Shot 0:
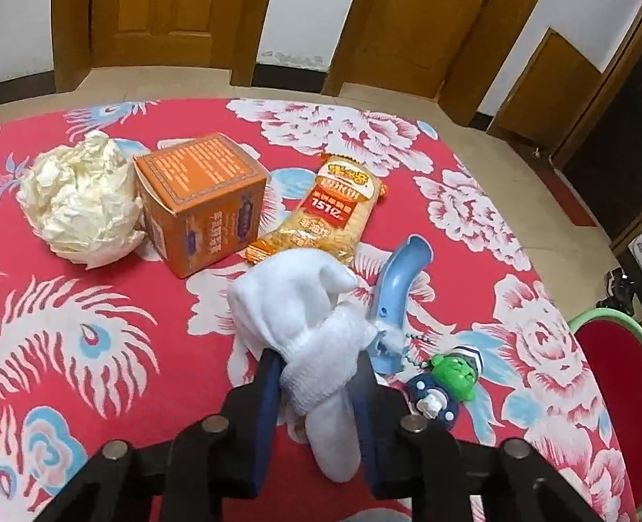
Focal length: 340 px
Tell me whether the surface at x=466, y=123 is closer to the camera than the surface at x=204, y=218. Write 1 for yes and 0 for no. 0
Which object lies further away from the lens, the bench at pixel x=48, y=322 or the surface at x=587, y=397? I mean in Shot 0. the surface at x=587, y=397
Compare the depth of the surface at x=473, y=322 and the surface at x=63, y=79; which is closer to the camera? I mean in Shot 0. the surface at x=473, y=322
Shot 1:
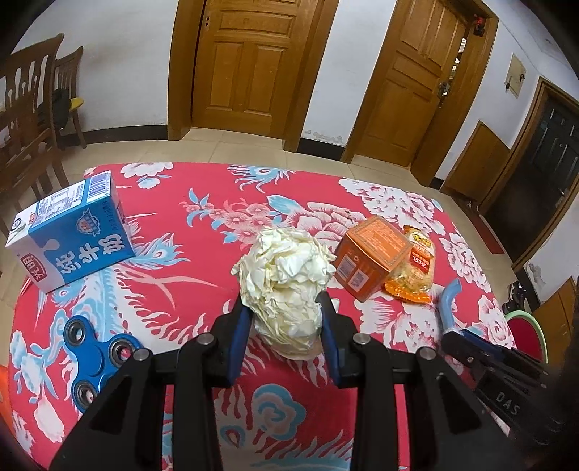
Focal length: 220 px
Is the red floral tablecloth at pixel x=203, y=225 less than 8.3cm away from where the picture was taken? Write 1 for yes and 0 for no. 0
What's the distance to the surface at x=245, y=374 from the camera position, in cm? approx. 11.7cm
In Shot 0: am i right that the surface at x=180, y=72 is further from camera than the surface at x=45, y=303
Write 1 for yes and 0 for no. 1
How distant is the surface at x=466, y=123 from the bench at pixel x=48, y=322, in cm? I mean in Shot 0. approx. 222.3cm
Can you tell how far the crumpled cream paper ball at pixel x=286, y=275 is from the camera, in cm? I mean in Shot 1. approx. 9.7cm
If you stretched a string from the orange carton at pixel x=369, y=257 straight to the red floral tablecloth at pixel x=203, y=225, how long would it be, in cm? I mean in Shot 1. approx. 14.2cm
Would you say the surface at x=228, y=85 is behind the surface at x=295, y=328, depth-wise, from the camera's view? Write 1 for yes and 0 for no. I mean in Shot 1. 1
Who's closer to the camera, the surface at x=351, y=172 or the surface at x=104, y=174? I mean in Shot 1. the surface at x=104, y=174
